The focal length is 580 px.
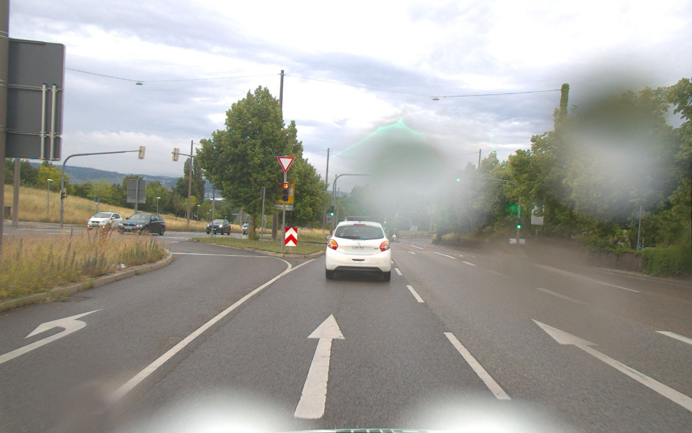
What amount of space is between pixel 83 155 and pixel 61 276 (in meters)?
39.9

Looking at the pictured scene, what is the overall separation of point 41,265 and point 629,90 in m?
27.1

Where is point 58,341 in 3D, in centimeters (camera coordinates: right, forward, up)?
(-351, 697, -147)

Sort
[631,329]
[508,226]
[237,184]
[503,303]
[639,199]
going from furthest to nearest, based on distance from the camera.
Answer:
[508,226] → [237,184] → [639,199] → [503,303] → [631,329]

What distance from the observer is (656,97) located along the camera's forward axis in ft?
94.7

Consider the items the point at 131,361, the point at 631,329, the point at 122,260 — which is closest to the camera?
the point at 131,361

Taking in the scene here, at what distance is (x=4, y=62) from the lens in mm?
11527

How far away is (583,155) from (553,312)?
29.8m

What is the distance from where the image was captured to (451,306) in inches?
418

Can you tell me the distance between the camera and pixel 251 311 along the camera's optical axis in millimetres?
9409

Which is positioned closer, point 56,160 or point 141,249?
point 56,160

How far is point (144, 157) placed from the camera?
47.4 metres

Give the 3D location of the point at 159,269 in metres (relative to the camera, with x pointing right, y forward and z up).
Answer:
(-5.30, 16.03, -1.47)

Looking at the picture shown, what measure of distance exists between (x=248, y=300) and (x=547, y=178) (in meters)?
29.9

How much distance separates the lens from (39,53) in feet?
37.8

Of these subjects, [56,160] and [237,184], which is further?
[237,184]

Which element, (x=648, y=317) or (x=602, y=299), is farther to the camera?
(x=602, y=299)

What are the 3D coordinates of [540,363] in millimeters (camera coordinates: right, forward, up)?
(2101, 6472, -1588)

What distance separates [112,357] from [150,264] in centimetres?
1007

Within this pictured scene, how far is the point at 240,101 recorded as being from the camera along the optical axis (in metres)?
39.5

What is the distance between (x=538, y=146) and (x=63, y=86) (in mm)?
32489

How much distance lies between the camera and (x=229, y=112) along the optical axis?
125ft

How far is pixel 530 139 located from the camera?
128 ft
